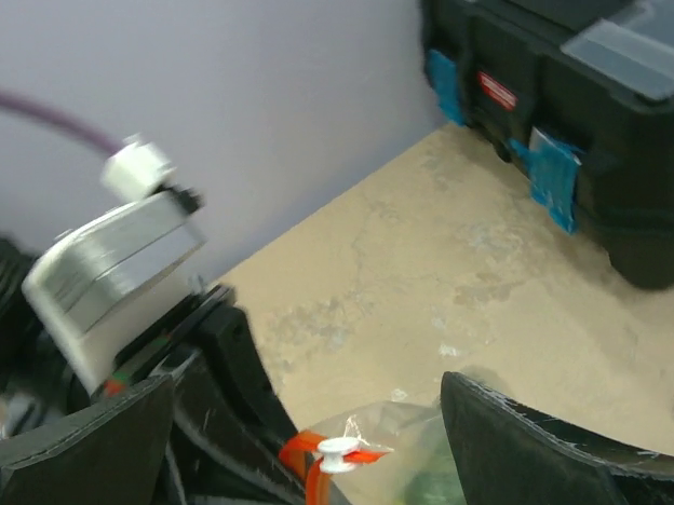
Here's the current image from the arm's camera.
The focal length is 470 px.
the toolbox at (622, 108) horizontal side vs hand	right
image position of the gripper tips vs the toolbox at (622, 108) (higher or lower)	lower
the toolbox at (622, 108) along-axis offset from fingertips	21.1 cm
